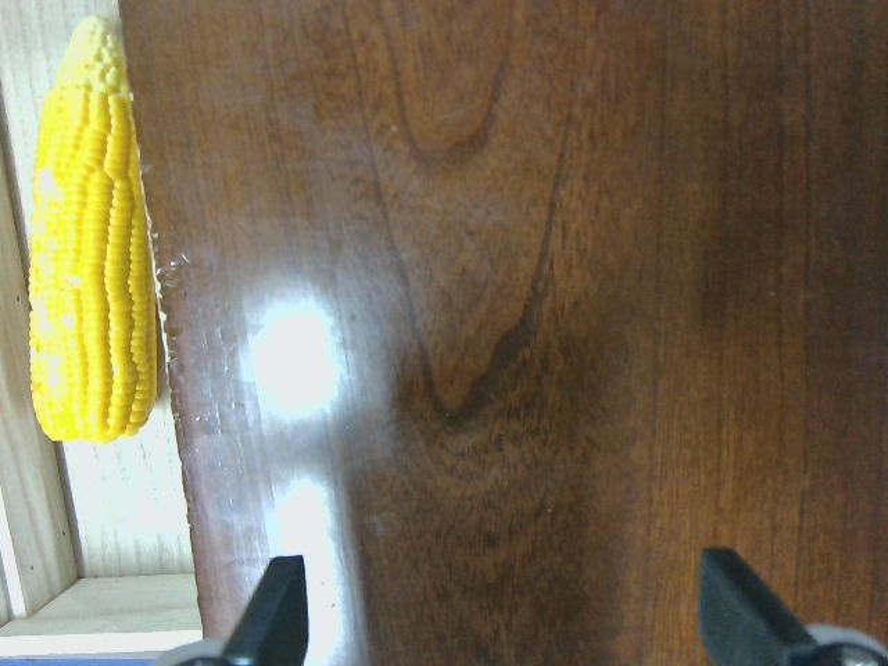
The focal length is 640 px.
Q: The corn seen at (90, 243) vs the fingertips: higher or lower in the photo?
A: Higher.
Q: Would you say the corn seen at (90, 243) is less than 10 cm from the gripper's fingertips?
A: No.
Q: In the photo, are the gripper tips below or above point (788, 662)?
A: Above.
